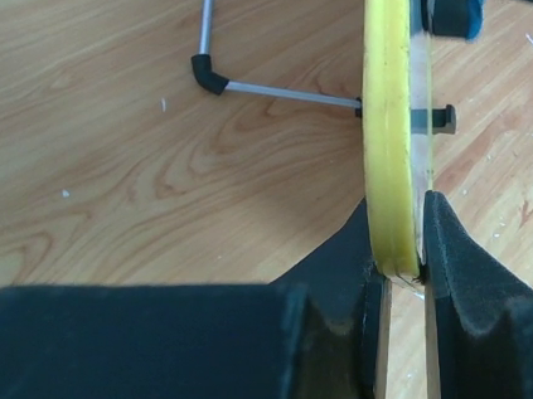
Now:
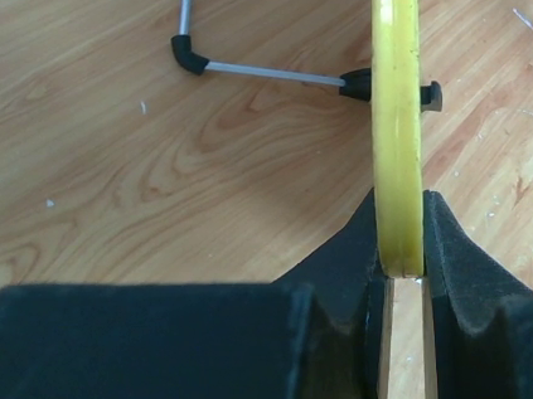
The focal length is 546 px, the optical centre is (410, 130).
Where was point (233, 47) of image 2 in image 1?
[255, 51]
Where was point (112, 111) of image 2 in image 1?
[133, 106]
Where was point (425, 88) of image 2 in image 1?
[440, 110]
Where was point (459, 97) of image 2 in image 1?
[470, 117]
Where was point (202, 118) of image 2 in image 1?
[220, 120]
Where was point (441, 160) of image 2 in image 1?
[450, 178]
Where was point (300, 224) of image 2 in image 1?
[309, 232]
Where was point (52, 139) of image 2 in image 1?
[72, 129]
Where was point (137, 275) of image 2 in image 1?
[147, 271]
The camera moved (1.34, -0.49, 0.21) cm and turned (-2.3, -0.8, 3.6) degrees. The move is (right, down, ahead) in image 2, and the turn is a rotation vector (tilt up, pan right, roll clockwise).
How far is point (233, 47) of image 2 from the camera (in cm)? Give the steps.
Same point in image 1: (255, 51)
Lens distortion: small
With the camera's turn undone = (255, 51) rotated by (2.3, 0.8, -3.6) degrees = (257, 39)
Shift in x = 257 - 233 = 24 px
Pixels from centre = 257 - 410 = -153 px
Depth = (focal length * move right - pixels from centre * move ahead) / shift = (546 * 1.34 - (-153) * 0.21) / 24 = (731.64 - (-32.13)) / 24 = 763.77 / 24 = 31.8 cm
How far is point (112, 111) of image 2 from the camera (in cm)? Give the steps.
Same point in image 1: (133, 106)
Lens distortion: small
With the camera's turn undone = (133, 106) rotated by (2.3, 0.8, -3.6) degrees = (140, 101)
Shift in x = 140 - 112 = 28 px
Pixels from centre = 140 - 410 = -270 px
Depth = (focal length * move right - pixels from centre * move ahead) / shift = (546 * 1.34 - (-270) * 0.21) / 28 = (731.64 - (-56.7)) / 28 = 788.34 / 28 = 28.2 cm
